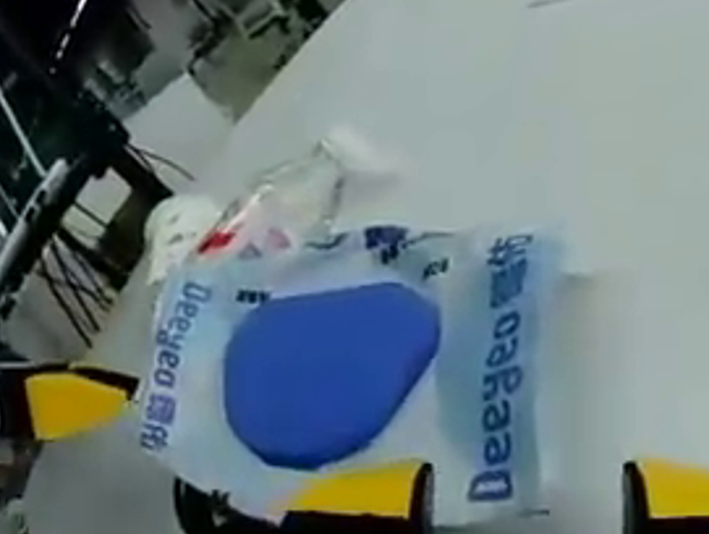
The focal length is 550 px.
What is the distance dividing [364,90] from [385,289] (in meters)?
0.29

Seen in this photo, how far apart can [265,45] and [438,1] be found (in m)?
4.50

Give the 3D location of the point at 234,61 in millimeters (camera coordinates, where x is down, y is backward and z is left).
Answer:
(-1827, -4798, 1195)

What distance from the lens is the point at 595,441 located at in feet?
0.48

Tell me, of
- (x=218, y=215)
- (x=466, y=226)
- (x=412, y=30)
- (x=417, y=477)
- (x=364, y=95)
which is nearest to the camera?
(x=417, y=477)

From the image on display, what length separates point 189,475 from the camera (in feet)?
0.74

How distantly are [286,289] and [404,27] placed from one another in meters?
0.36

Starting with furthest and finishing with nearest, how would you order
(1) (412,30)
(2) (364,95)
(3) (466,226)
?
(1) (412,30) → (2) (364,95) → (3) (466,226)

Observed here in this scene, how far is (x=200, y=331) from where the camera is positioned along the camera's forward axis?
27.3 cm

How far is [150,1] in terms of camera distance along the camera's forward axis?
200.30 inches

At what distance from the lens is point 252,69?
475.0 cm

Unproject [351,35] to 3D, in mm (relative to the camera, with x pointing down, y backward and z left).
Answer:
(-278, -633, 14)

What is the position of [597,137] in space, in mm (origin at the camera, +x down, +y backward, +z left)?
(-59, -226, -108)

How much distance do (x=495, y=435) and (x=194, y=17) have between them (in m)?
5.99

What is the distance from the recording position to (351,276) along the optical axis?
242 mm

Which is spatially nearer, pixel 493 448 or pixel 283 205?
pixel 493 448

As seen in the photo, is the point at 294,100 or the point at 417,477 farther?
the point at 294,100

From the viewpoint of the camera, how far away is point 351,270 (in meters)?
0.24

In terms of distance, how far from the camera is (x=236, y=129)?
705mm

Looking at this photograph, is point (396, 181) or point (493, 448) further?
point (396, 181)

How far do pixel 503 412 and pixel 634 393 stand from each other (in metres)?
0.04

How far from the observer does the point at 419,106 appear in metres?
0.37

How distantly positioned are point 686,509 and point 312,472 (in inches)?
5.46
